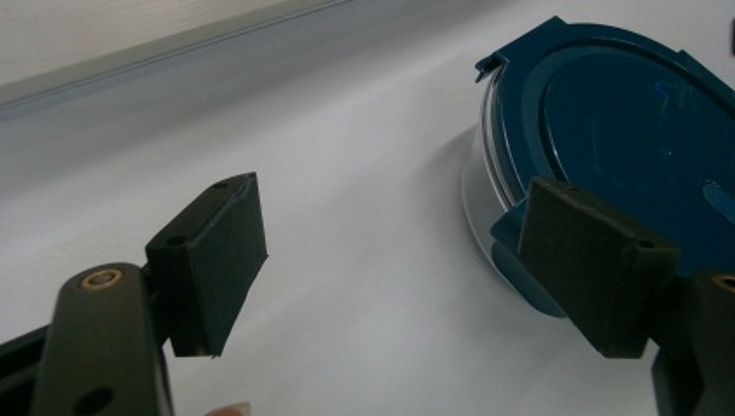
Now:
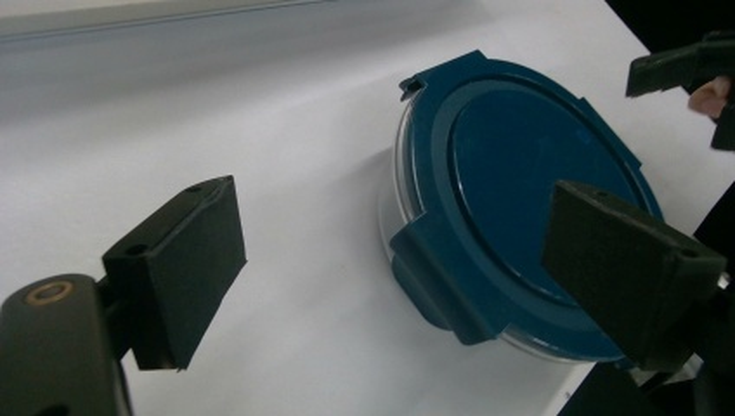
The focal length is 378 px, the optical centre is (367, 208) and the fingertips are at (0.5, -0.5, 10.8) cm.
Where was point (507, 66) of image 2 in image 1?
[591, 29]
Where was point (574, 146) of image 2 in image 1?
[678, 104]
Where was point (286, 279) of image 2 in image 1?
[376, 274]
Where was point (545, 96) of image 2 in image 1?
[637, 55]
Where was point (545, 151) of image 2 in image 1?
[645, 115]
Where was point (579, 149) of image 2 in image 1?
[683, 105]
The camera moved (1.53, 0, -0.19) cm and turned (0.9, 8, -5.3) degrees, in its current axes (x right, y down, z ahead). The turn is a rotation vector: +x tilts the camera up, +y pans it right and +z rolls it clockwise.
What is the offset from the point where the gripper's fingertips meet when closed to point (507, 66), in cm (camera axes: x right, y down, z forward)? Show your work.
In image 1: (591, 29)
Lens distortion: small, but there's too little parallax to triangulate reliably
Estimated depth: about 19.4 cm
Right of the camera = (x - centre x) * depth / focal length = (507 - 367) * 19.4 / 378 = 7.2 cm
Down from the camera = (y - centre y) * depth / focal length = (66 - 208) * 19.4 / 378 = -7.3 cm
Offset = (right, down, depth) - fingertips = (7.2, -7.3, 19.4) - (0.5, -0.5, 10.8) = (6.7, -6.8, 8.6) cm
Would closing now pinch that exact spot? no
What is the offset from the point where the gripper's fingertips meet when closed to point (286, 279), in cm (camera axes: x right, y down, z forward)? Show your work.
In image 1: (376, 274)
Lens distortion: small
Corrected for the turn = (376, 274) rotated by (-0.9, -8, 5.3) degrees = (317, 279)
Parallax in x = 317 - 286 = 31 px
Pixels from centre = 317 - 367 = -50 px
Depth = (focal length * move right - pixels from centre * move ahead) / parallax = (378 * 1.53 - (-50) * (-0.19)) / 31 = (578.34 - 9.5) / 31 = 568.84 / 31 = 18.3 cm
Right of the camera = (x - centre x) * depth / focal length = (286 - 367) * 18.3 / 378 = -3.9 cm
Down from the camera = (y - centre y) * depth / focal length = (279 - 208) * 18.3 / 378 = 3.4 cm
Offset = (right, down, depth) - fingertips = (-3.9, 3.4, 18.3) - (0.5, -0.5, 10.8) = (-4.4, 3.9, 7.5) cm
Would closing now pinch that exact spot? no
